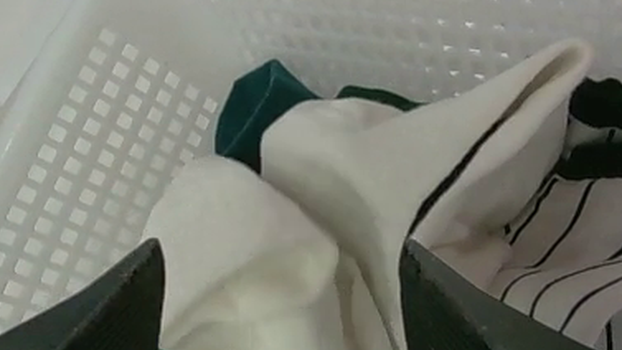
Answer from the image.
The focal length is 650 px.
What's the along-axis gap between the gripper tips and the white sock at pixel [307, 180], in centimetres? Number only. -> 6.7
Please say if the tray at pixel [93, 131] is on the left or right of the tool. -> left
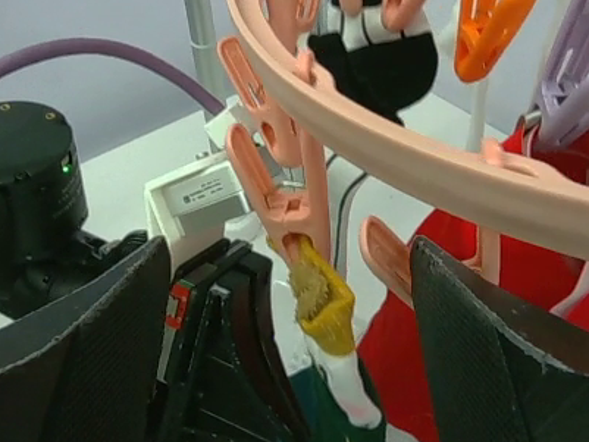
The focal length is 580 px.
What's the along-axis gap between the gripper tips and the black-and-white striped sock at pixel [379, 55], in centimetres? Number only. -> 15.4
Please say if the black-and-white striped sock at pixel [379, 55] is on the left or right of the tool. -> right
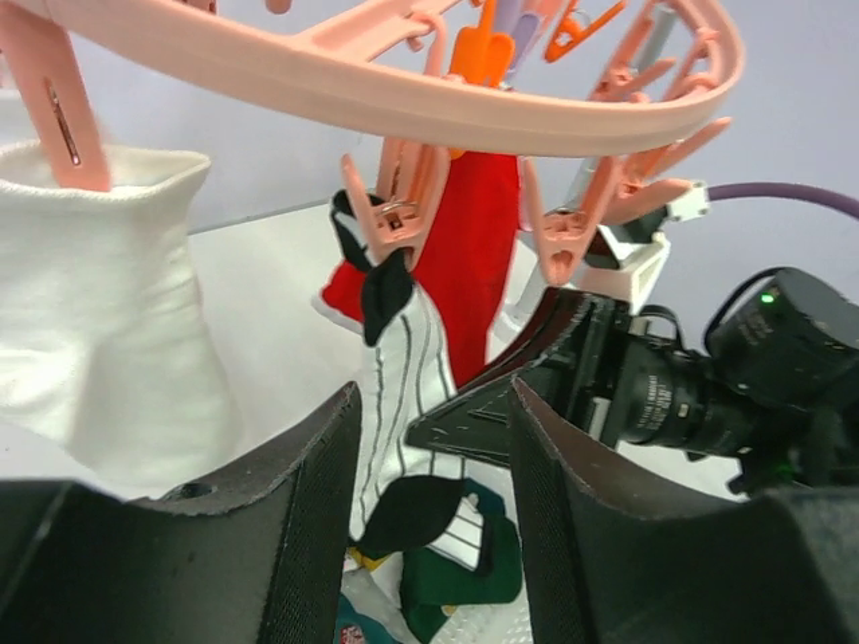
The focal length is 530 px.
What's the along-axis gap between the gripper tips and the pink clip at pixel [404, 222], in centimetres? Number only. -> 6.6
